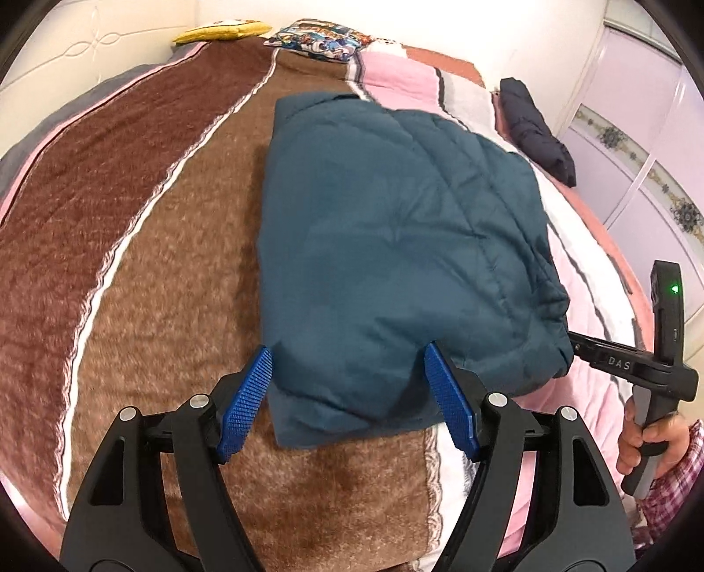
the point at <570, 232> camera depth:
47 centimetres
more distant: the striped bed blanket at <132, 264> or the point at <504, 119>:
The point at <504, 119>
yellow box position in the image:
Not in view
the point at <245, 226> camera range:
25 centimetres
